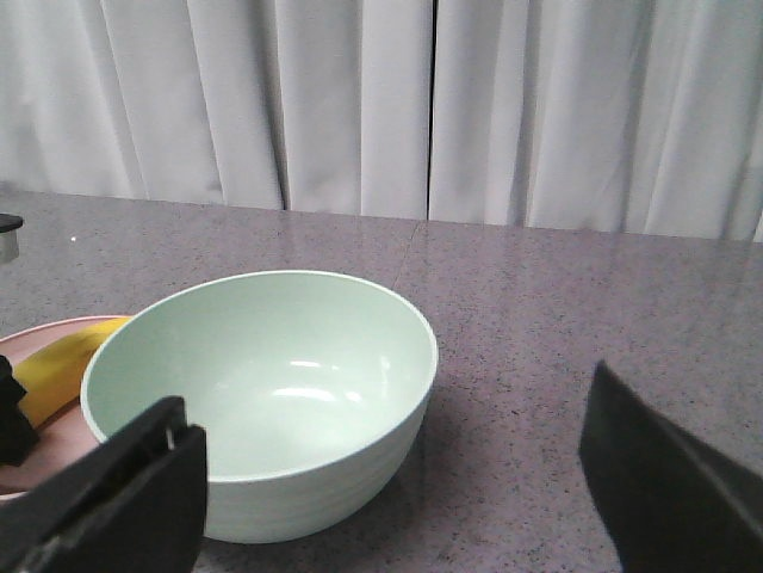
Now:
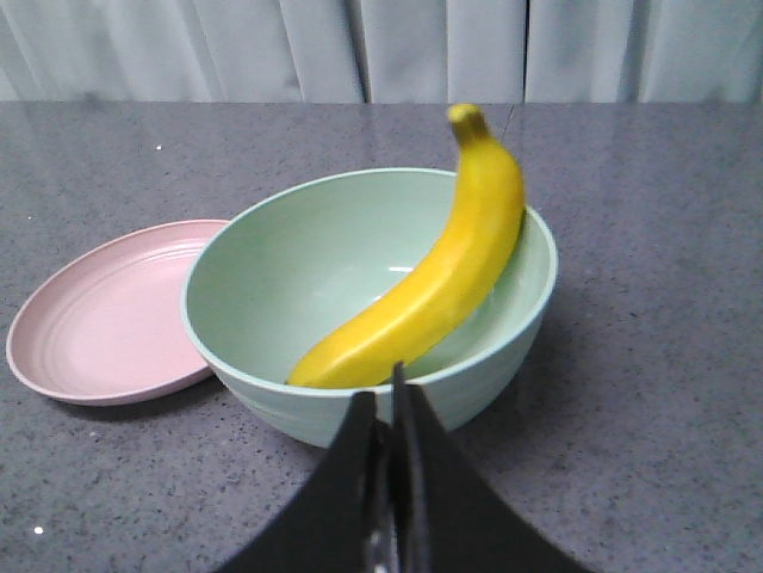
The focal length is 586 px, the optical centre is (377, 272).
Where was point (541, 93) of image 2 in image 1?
[443, 213]
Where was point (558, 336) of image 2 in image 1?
[448, 431]
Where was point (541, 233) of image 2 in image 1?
[425, 332]
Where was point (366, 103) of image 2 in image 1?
[285, 210]
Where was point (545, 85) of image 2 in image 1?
[446, 207]
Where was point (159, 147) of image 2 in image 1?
[73, 238]
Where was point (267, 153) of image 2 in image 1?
[184, 250]
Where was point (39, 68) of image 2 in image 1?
out of view
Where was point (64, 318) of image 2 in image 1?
out of view
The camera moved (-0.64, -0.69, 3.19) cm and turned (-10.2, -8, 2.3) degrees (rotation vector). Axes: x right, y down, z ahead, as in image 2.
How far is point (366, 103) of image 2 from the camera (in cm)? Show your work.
Same point in image 1: (285, 210)
Lens distortion: small
Without the rotation = (285, 210) rotated by (10.2, 8, -2.3) degrees = (361, 105)
Shift in x = 361 - 366 = -5 px, too small to triangulate
Depth: about 75.0 cm
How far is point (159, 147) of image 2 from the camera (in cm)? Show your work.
Same point in image 1: (73, 238)
Lens distortion: small
Without the rotation = (73, 238) rotated by (10.2, 8, -2.3) degrees = (162, 147)
Shift in x = 162 - 159 = 3 px, too small to triangulate
Depth: about 71.3 cm
